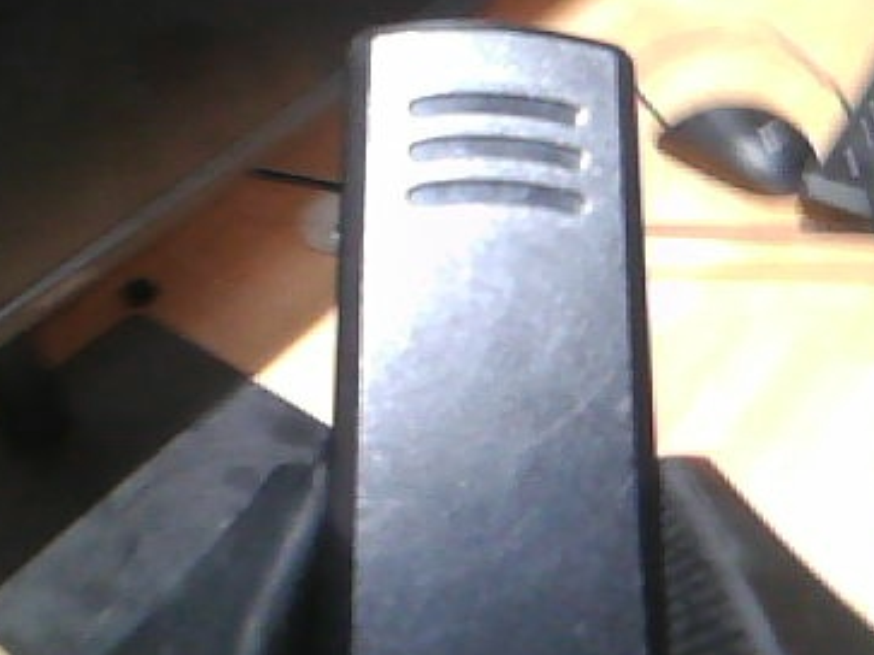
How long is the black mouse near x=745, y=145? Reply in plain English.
From one end to the other, the black mouse near x=745, y=145 is roughly 8.2cm.
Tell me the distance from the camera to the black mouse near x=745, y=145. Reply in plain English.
In this image, the depth of the black mouse near x=745, y=145 is roughly 70.7cm.
